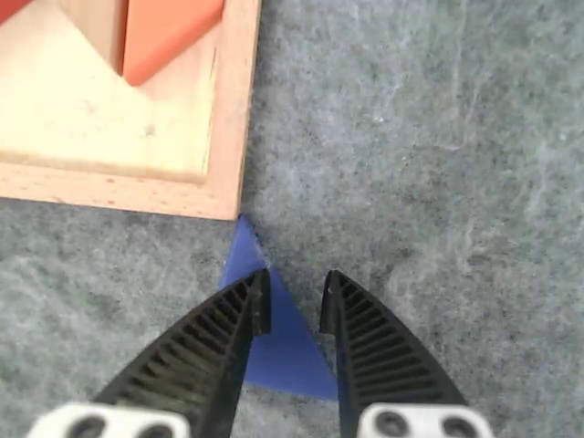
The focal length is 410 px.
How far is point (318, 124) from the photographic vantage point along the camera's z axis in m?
0.135

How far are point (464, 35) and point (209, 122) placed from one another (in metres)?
0.088

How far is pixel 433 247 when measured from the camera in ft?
0.455

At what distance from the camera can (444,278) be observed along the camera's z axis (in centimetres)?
13.9

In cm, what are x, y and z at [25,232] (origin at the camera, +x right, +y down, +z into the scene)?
(-8.2, 0.6, 13.1)

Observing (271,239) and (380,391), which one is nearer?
(380,391)

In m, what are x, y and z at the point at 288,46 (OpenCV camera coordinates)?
(0.000, -0.054, 0.134)

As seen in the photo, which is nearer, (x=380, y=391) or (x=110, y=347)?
(x=380, y=391)

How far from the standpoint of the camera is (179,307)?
0.440 feet

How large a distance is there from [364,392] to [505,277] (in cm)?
8.5

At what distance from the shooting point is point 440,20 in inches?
5.35

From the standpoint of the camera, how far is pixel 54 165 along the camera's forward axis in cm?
12.8

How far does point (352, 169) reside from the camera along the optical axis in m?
0.137

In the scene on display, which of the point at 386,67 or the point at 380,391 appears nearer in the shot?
the point at 380,391

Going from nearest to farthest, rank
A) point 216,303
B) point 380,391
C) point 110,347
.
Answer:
point 380,391, point 216,303, point 110,347

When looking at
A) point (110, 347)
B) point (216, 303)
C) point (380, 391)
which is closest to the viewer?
point (380, 391)

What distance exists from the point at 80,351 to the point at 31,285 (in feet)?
0.086

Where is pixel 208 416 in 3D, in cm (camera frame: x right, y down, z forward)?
(-1.4, 3.7, 7.6)

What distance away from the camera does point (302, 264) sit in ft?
0.450

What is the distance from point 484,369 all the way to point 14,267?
15.8 centimetres

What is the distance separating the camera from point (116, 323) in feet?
0.436

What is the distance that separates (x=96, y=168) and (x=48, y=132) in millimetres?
18
